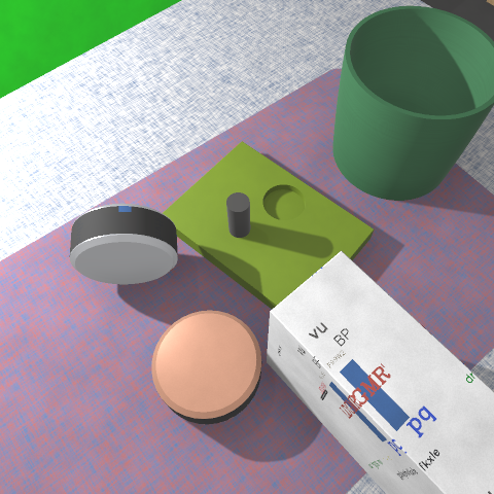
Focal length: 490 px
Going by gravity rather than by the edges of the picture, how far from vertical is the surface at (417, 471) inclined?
1 deg.
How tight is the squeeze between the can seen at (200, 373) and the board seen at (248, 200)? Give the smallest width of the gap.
3 cm.
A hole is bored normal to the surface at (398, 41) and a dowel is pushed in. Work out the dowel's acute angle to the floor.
2 deg.
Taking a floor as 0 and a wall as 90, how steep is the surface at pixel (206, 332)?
0 deg.
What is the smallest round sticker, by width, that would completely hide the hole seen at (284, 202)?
4 cm.
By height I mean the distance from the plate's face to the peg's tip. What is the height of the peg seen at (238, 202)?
4 cm.
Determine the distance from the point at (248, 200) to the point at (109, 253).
12 cm.
